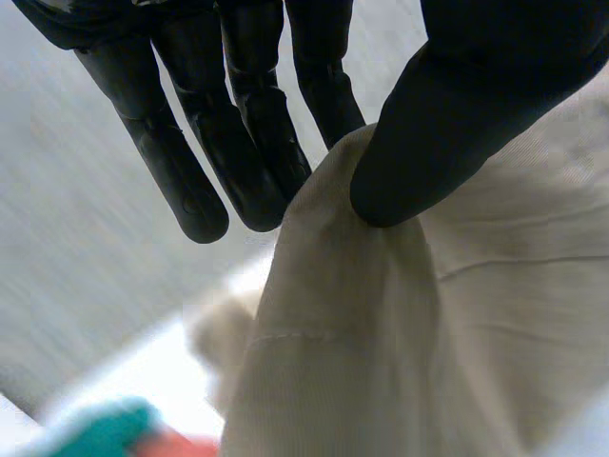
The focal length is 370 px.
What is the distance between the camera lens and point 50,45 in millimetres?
589

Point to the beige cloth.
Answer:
(400, 324)

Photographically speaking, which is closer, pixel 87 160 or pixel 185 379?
pixel 185 379

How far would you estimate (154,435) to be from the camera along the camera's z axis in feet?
1.23

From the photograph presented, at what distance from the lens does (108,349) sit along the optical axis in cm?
70.9

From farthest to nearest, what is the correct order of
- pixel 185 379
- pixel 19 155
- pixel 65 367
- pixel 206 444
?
pixel 65 367 > pixel 19 155 > pixel 185 379 > pixel 206 444

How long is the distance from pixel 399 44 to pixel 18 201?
2.651 feet

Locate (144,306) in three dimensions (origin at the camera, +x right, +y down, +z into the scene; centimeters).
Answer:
(-31.2, 14.4, 72.0)

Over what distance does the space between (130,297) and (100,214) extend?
0.17m

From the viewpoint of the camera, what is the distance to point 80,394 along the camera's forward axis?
2.078 ft

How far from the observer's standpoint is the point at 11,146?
1.943ft

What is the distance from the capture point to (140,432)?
1.260ft

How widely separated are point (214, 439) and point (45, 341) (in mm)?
488

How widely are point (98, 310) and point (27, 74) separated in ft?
1.35

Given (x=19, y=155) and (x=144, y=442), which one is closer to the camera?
(x=144, y=442)

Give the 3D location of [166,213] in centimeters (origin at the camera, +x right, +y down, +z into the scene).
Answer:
(-26.1, -3.4, 70.4)

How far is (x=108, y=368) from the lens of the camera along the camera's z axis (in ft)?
2.19

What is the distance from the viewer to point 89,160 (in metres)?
0.64
